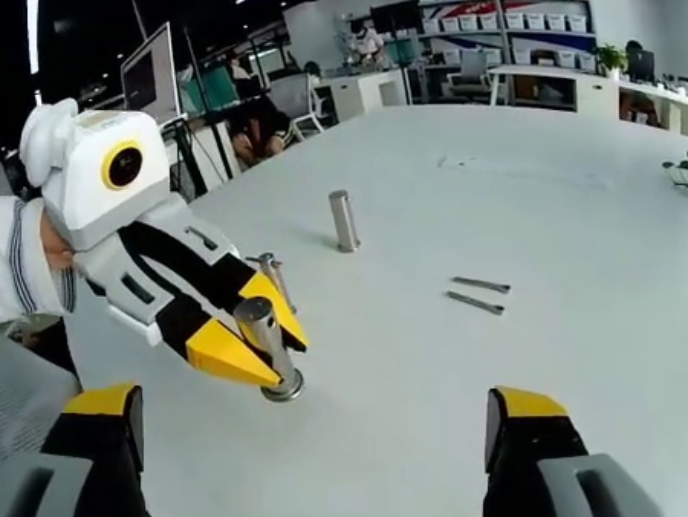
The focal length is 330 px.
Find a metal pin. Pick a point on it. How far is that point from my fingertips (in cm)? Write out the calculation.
Where the fingertips would meet: pixel (308, 397), depth ≈ 12.5 cm
Metal pin: pixel (344, 222), depth ≈ 33.2 cm
Forward = object depth − fingertip depth = 33.2 − 12.5 = 20.7 cm
Right of the fingertips ≈ 4.3 cm
Down from the fingertips ≈ -8.9 cm
Straight-line distance = √(forward² + right² + down²) = √(20.7² + 4.3² + (-8.9)²) = 22.9 cm
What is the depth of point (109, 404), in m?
0.080
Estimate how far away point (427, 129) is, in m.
0.711
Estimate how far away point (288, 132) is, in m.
2.253
